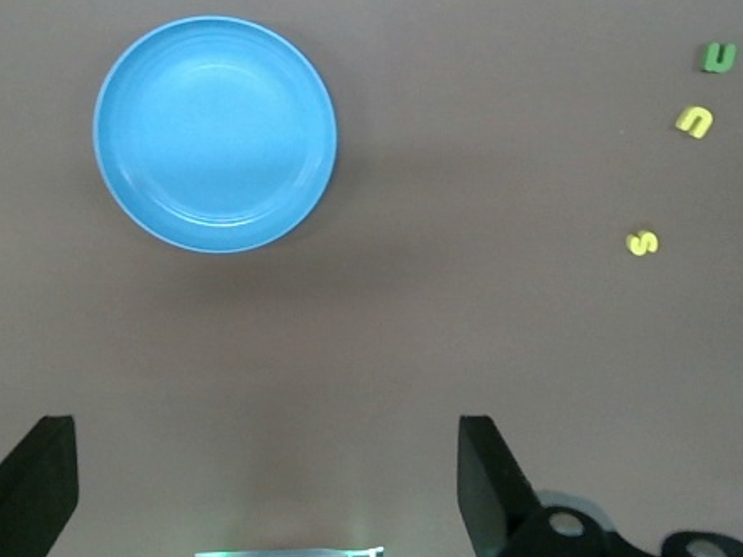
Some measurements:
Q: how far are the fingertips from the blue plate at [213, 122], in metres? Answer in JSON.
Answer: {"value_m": 0.399}
